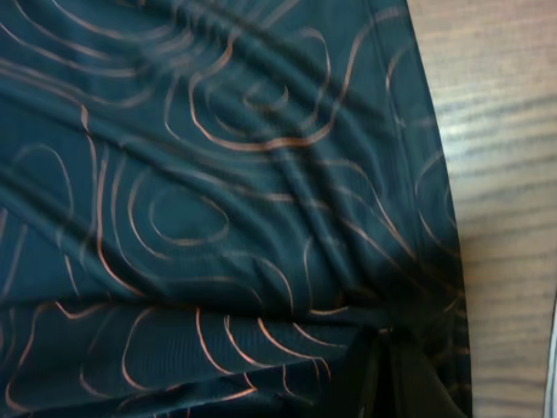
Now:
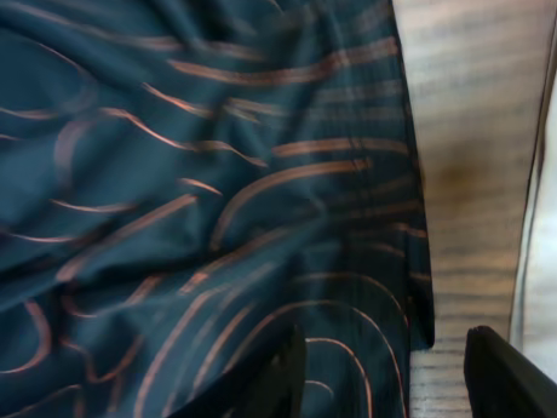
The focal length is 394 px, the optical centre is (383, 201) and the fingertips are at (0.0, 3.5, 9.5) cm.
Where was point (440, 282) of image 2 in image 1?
[479, 388]
